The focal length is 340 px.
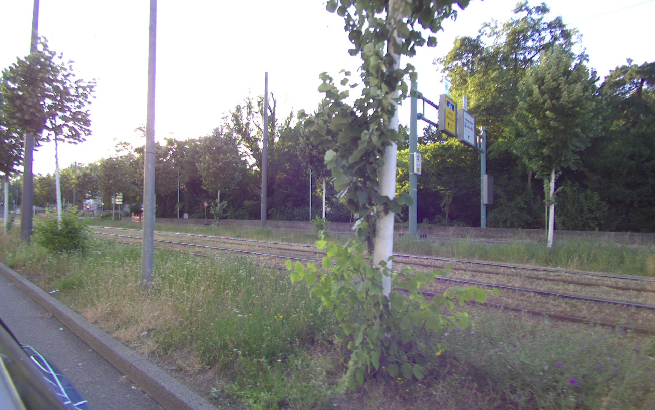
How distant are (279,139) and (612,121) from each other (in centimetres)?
2921

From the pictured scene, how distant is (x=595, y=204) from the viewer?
20393 mm

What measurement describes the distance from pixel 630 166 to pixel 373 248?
16636 millimetres

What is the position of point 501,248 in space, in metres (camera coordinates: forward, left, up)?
(10.60, -5.57, -1.34)

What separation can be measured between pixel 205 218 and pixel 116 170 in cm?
1297

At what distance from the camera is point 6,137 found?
15.1 metres

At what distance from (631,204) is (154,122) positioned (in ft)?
82.8

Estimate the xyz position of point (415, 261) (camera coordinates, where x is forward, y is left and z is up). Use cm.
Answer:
(962, -264, -159)

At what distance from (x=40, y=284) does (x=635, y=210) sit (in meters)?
26.4

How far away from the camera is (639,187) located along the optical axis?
63.9 feet

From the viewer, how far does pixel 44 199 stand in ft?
185

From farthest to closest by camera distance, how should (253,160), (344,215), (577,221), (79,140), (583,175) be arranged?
(253,160) > (344,215) > (583,175) > (577,221) > (79,140)

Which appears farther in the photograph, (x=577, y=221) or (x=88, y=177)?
(x=88, y=177)

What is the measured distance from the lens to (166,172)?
30.3m

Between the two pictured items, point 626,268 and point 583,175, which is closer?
point 626,268

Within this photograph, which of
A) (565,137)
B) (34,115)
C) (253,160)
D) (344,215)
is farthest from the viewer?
(253,160)

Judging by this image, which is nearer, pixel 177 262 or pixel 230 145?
pixel 177 262

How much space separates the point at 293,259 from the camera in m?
9.77

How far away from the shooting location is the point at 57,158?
364 inches

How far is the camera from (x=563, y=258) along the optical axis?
9.42 metres

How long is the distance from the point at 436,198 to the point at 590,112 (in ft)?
68.4

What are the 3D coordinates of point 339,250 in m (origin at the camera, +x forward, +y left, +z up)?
(12.75, -0.64, -1.68)

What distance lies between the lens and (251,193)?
140ft
